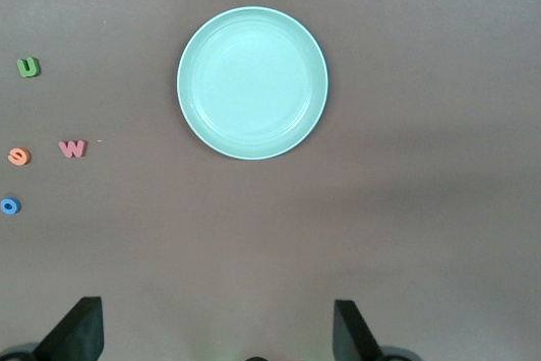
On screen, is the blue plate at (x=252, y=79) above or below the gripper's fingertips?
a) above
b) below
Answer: a
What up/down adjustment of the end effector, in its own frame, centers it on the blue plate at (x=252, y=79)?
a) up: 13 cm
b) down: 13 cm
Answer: a
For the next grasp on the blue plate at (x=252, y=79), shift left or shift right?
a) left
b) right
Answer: b
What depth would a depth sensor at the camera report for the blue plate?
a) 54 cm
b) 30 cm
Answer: a
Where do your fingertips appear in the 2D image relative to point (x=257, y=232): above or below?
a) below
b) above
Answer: a
